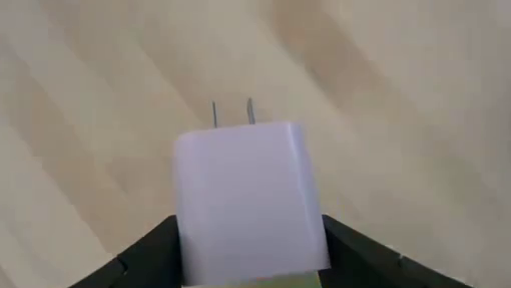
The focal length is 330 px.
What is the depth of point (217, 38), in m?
0.294
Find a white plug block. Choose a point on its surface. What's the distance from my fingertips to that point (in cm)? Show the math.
Where the fingertips would meet: at (255, 231), depth ≈ 10.9 cm
White plug block: at (249, 220), depth ≈ 8.7 cm
Forward = object depth - fingertip depth = 8.7 - 10.9 = -2.2 cm
Right of the fingertips ≈ -0.3 cm
Down from the fingertips ≈ -0.7 cm
Distance = √(forward² + right² + down²) = √((-2.2)² + (-0.3)² + (-0.7)²) = 2.3 cm
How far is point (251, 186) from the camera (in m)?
0.090
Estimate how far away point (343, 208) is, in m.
0.272
